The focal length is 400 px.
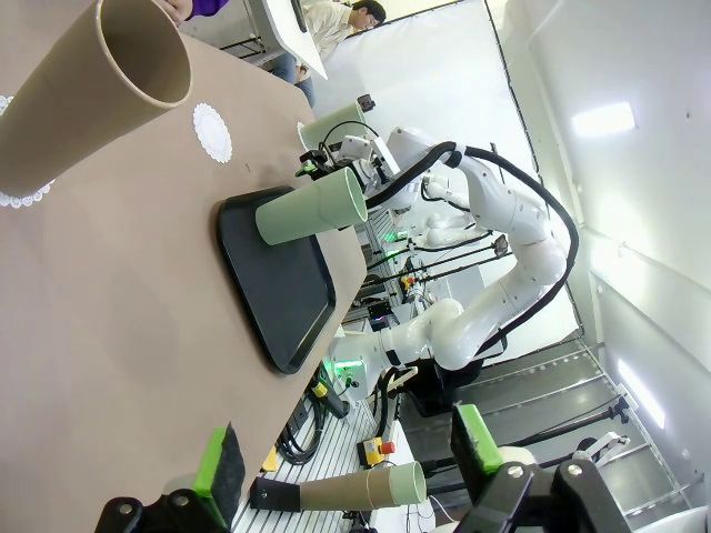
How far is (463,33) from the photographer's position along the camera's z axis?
2945 mm

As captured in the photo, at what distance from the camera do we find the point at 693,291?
2.02 meters

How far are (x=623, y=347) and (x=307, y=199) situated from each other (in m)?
3.82

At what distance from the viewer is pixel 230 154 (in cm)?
58.6

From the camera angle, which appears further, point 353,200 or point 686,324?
point 686,324

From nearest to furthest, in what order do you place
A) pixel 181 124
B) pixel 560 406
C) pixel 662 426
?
pixel 181 124
pixel 662 426
pixel 560 406

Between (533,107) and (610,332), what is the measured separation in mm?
2351

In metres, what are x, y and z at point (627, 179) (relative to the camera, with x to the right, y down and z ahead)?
(2.160, -0.741, 2.554)

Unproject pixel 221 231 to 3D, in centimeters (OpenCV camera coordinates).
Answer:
(-16.0, -5.4, 48.5)

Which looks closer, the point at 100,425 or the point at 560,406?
the point at 100,425

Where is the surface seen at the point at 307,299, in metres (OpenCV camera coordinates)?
(-0.076, 0.045, 0.724)

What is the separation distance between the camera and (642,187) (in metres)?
2.38

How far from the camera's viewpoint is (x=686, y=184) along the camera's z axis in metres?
1.88

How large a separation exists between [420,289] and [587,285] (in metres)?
2.24

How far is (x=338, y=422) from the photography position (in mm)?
1004

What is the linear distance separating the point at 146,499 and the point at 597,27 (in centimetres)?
340.6

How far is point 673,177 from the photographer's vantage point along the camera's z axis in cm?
197.8

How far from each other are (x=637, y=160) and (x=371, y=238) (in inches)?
81.74

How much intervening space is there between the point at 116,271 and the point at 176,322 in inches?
3.31

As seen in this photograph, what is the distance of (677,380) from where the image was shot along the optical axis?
7.598 feet

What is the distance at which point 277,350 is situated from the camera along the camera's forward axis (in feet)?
1.80

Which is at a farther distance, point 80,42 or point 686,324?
point 686,324

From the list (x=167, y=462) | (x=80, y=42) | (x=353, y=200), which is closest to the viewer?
(x=80, y=42)
